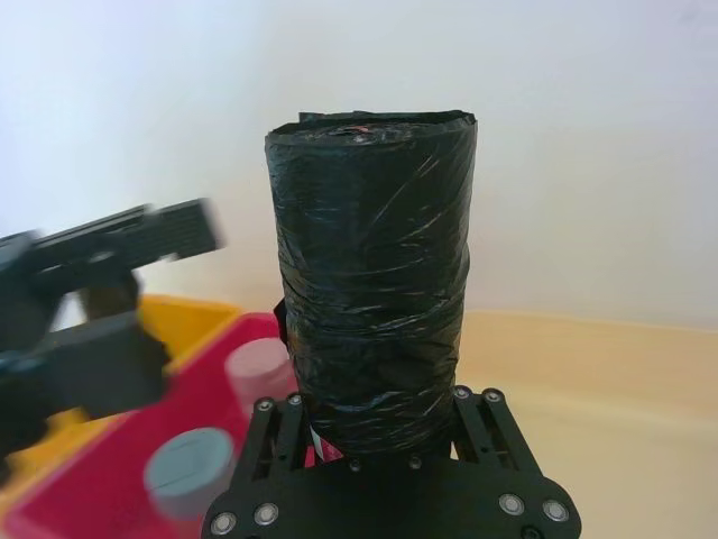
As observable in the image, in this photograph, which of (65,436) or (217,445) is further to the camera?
(65,436)

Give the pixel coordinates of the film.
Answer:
[376,280]

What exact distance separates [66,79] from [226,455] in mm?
489

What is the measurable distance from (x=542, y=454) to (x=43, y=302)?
32.7 cm

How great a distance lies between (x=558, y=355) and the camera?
1.159 ft

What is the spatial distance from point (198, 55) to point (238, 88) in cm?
5.3

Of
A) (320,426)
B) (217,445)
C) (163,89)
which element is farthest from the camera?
(163,89)

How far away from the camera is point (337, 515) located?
98 millimetres

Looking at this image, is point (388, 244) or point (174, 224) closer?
point (388, 244)

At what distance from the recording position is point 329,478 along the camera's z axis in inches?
4.30

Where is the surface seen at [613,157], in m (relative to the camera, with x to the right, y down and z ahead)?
(0.182, -0.081, 0.315)

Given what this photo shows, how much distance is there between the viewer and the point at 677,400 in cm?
32.8

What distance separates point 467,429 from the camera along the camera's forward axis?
12.8 cm

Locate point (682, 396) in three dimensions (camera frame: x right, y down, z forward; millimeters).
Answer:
(240, 95, 326)

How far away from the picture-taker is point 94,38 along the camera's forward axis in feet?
1.54

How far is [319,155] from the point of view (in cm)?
7.8

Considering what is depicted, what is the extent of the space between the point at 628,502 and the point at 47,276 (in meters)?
0.35

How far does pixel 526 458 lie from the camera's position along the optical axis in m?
0.12
